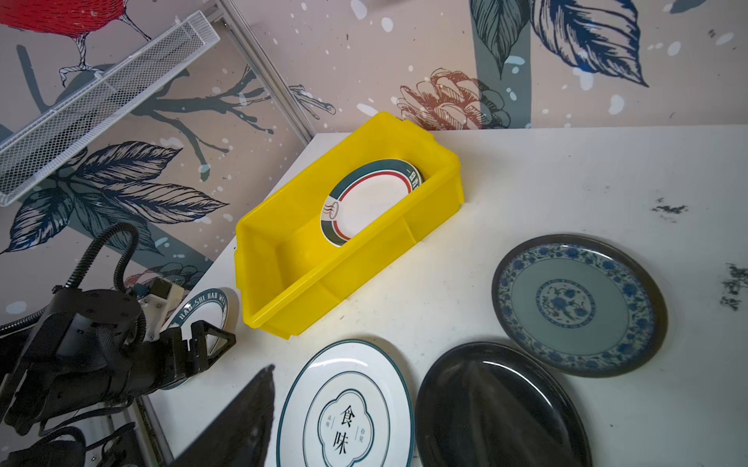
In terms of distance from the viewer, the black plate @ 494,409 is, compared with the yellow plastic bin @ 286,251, closer.
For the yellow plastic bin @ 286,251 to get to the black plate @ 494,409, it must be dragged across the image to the right.
